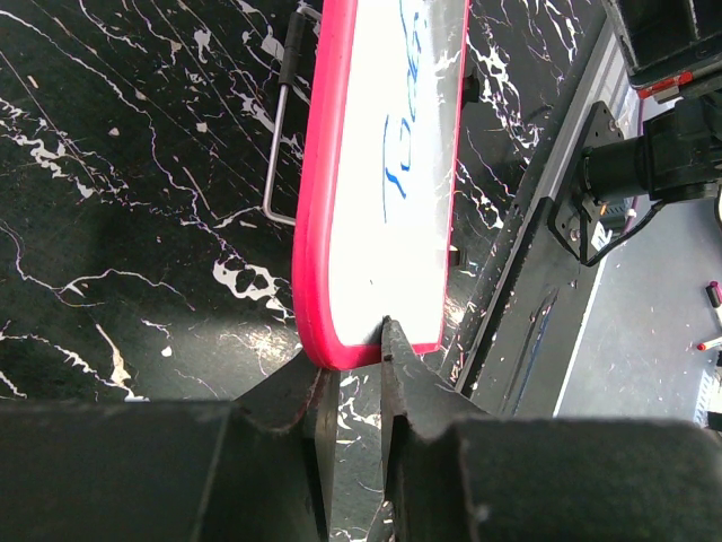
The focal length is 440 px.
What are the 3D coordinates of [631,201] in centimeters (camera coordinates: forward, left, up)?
(56.3, -34.7, 9.5)

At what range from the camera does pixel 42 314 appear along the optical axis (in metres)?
0.219

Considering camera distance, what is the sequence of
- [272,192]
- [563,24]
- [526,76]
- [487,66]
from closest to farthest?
1. [272,192]
2. [487,66]
3. [526,76]
4. [563,24]

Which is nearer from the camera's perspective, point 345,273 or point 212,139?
point 345,273

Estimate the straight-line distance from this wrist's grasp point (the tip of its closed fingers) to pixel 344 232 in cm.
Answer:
6.3

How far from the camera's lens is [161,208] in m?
0.253

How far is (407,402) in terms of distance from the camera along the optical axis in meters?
0.081

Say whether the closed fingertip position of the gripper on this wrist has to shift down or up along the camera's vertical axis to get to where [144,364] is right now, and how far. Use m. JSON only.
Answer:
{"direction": "down", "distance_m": 0.030}

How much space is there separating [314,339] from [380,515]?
0.295 meters

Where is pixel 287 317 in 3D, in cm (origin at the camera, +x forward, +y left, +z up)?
(29.4, 5.0, -2.9)

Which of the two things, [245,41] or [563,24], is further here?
[563,24]

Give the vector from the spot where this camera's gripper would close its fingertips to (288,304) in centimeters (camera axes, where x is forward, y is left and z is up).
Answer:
(14.6, 4.8, 0.0)

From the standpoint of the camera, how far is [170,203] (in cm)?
25.6

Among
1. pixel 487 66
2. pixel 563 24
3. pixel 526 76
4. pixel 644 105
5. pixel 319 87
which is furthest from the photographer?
pixel 644 105

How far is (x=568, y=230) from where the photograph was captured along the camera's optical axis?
473 mm

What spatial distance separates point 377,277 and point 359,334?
21 mm

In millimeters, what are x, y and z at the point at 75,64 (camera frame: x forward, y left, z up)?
(232, 154, 112)

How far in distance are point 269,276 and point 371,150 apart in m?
0.192

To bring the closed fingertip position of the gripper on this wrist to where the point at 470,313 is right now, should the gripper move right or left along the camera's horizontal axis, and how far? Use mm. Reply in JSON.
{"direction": "right", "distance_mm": 101}

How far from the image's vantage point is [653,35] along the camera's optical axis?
0.179 meters

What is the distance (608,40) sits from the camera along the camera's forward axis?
569 millimetres

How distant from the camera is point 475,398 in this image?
1.282ft

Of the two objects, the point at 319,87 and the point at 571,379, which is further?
the point at 571,379

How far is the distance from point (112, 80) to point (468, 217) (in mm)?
290

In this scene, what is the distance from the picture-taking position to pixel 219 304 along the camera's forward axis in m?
0.269

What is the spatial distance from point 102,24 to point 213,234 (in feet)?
0.422

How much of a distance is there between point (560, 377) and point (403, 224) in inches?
15.18
